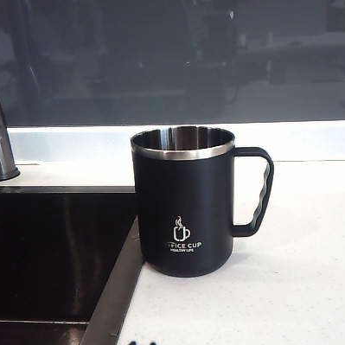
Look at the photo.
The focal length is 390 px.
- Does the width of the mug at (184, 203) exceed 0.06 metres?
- yes
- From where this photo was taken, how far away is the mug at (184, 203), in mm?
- Relative to the camera, the mug at (184, 203) sits at a depth of 296 millimetres.
